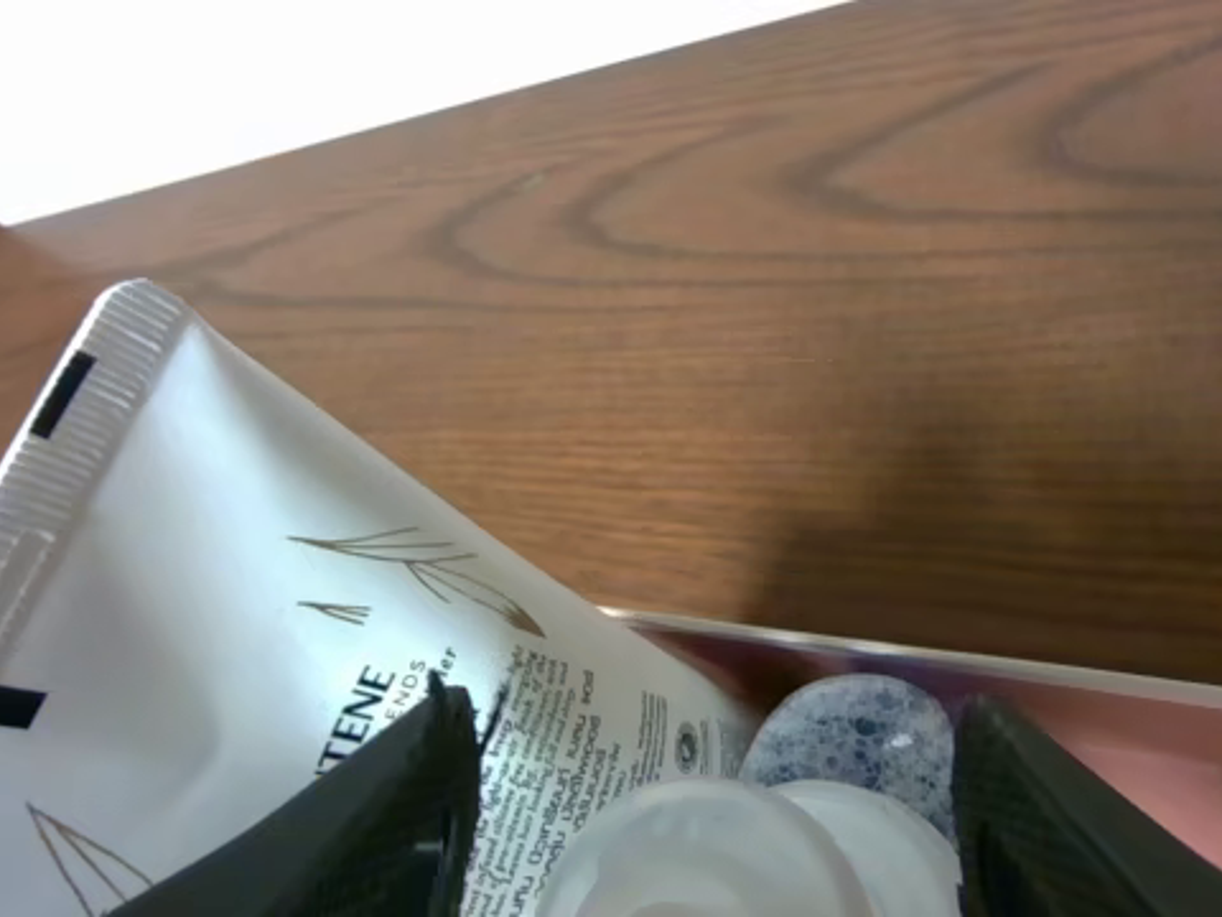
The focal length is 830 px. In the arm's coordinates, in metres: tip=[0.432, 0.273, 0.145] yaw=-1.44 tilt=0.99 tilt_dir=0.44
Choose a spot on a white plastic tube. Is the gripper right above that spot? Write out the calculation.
White plastic tube: pixel (204, 597)
Spot straight below the gripper: (845, 800)
Error right in the image ~ -0.035 m
Error up in the image ~ 0.011 m
Image right, in the arm's axes = (cos(yaw), sin(yaw)) = (cos(-1.44), sin(-1.44)) = (0.130, -0.991)
Image up, in the arm's axes = (-sin(yaw), cos(yaw)) = (0.991, 0.130)
Move = error right * image right + error up * image up = -0.035 * (0.130, -0.991) + 0.011 * (0.991, 0.130) = (0.006, 0.036) m
New position = tip + move = (0.432, 0.273) + (0.006, 0.036) = (0.438, 0.309) m
Length of the move = sqrt(0.006**2 + 0.036**2) = 0.036 m
Lined up (within 0.02 m)? 0.036 >= 0.02, so no
